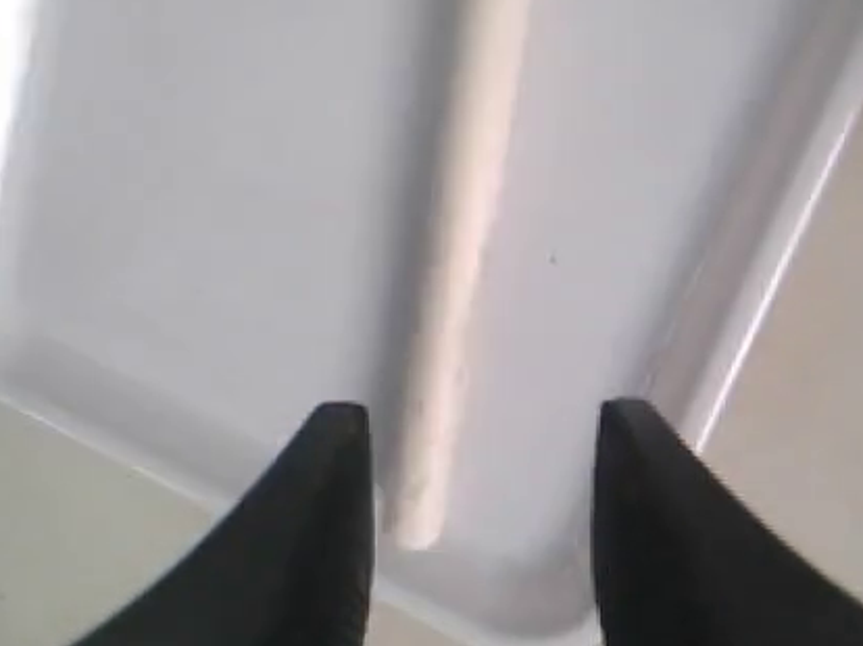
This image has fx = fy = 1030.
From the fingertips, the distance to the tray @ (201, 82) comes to 14.9cm.
